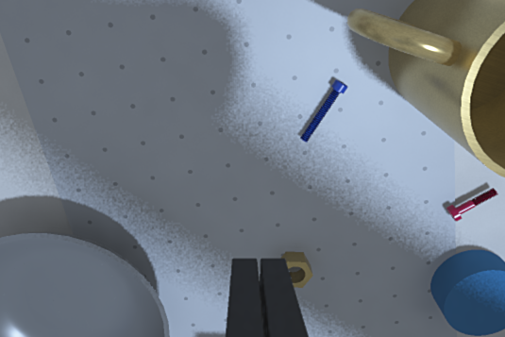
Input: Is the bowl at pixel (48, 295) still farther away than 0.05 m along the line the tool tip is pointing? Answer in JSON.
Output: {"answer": true}
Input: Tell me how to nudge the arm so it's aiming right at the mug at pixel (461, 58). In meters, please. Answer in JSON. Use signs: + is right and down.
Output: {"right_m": 0.077, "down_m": -0.061}
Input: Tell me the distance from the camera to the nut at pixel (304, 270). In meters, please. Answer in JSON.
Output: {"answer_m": 0.268}
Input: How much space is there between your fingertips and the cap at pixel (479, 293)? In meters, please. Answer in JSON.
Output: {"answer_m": 0.195}
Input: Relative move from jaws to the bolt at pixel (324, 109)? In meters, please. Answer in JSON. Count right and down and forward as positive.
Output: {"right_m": 0.043, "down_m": -0.020, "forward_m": 0.113}
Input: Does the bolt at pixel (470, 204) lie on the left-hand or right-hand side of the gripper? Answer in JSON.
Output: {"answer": "right"}
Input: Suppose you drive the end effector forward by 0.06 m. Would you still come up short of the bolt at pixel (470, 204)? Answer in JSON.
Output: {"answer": true}
